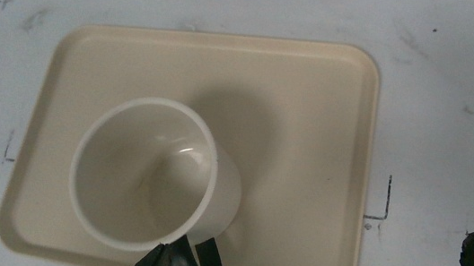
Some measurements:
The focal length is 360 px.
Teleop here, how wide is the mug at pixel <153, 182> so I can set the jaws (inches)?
~4.7 in
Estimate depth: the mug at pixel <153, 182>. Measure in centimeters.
~30.3 cm
